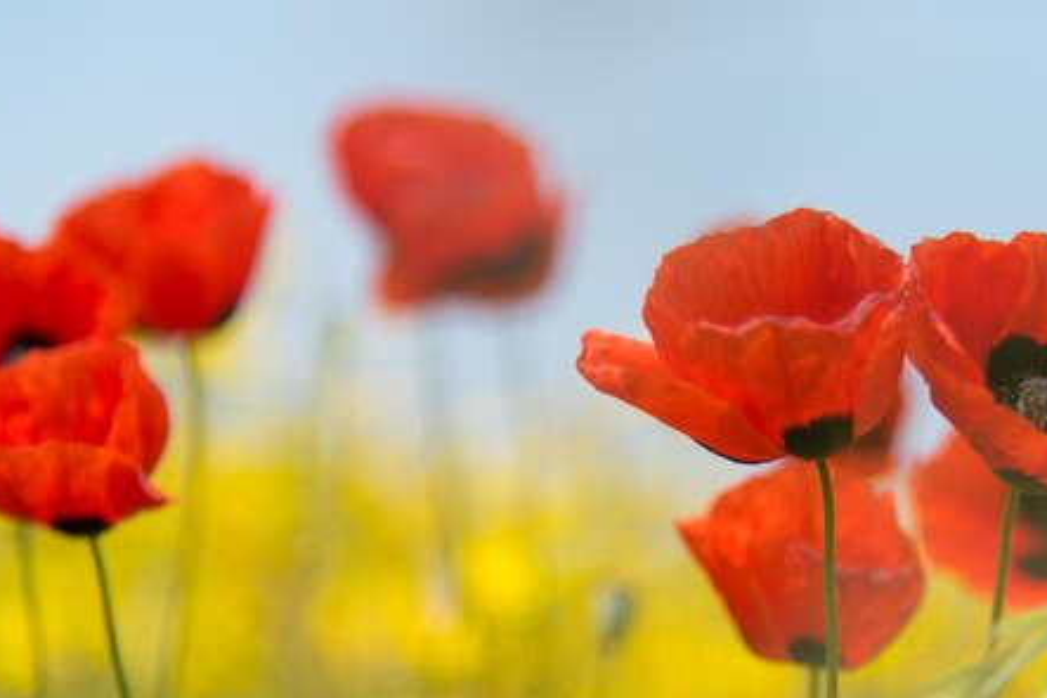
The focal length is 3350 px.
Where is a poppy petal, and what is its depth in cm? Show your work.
Pixel: (670, 398)
Opposite edges: (582, 344), (776, 457)
Size in the image = sqrt((776 - 582)^2 + (457 - 344)^2) = 225 px
Actual size: about 4.5 cm
Distance from the camera = focal length * actual size / size in the image = 3350 * 4.5 / 225 = 67.0 cm
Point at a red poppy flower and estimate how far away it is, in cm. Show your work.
Pixel: (764, 339)
Opposite edges: (587, 379), (906, 306)
Size in the image = sqrt((906 - 587)^2 + (379 - 306)^2) = 327 px
Actual size: about 6.5 cm
Distance from the camera = focal length * actual size / size in the image = 3350 * 6.5 / 327 = 66.6 cm
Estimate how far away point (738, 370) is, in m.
0.658
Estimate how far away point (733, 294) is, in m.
0.675
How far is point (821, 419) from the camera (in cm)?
66.6
